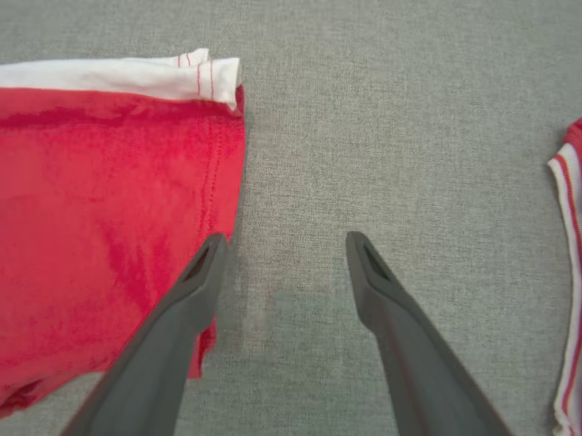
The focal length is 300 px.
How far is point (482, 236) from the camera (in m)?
0.155
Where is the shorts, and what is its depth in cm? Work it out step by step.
Pixel: (50, 230)
Edges: (65, 60), (65, 383)
Size in pixels = 383 - 60 = 323 px
Actual size ≈ 14.5 cm
Depth = focal length × actual size / size in pixels = 300 × 14.5 / 323 = 13.5 cm
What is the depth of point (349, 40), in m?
0.181
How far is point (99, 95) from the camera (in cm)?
13.5
